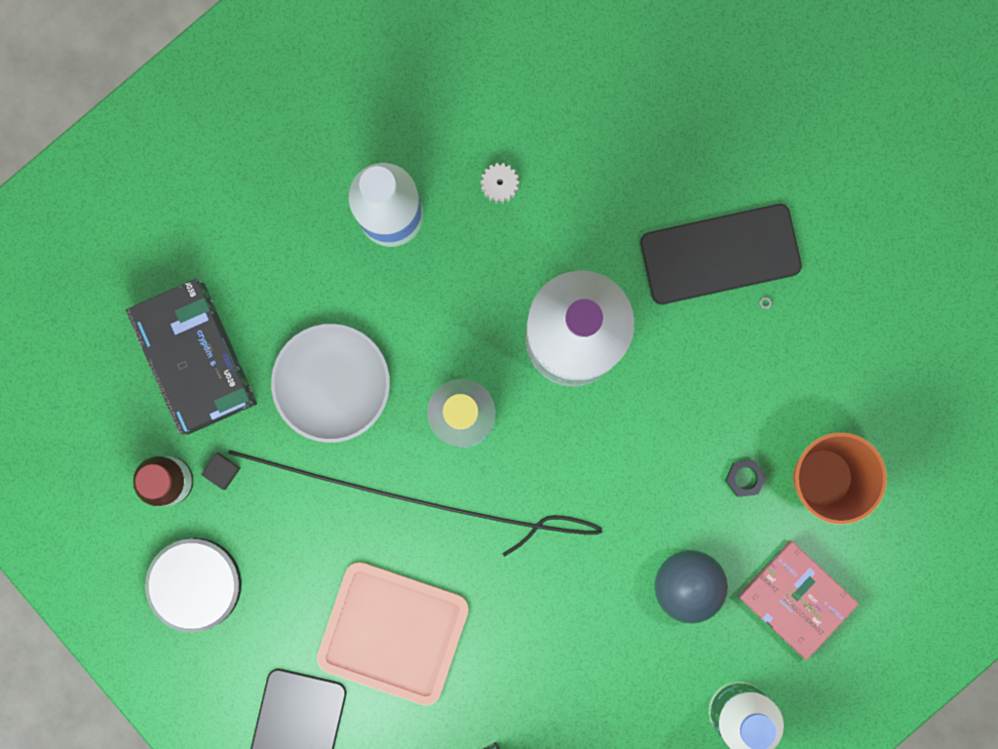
depth reading for the bottle at (163,481): 203 cm.
the box at (191,357) distance to camera: 208 cm.
the point at (52,12) observed depth: 306 cm.
spatial distance the bottle at (163,481) to the gear at (497,177): 41 cm.
3D dist the box at (191,357) to the point at (859,391): 61 cm.
